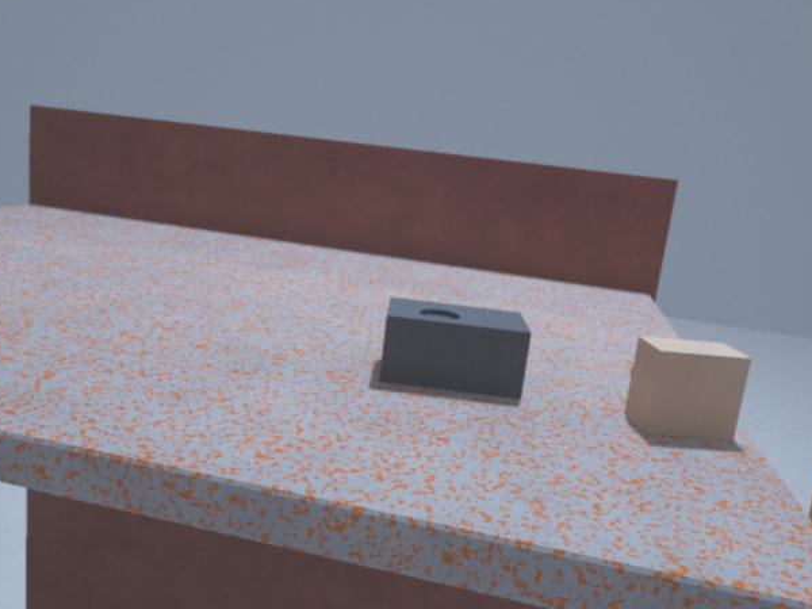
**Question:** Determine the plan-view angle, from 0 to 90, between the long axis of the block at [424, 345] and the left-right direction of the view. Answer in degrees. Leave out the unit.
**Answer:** 2

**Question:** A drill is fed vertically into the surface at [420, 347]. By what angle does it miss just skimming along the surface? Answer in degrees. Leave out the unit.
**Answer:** 0

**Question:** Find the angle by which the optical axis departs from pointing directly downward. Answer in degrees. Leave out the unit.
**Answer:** 77

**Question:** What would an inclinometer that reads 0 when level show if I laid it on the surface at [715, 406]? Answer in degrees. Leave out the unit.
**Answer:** 90

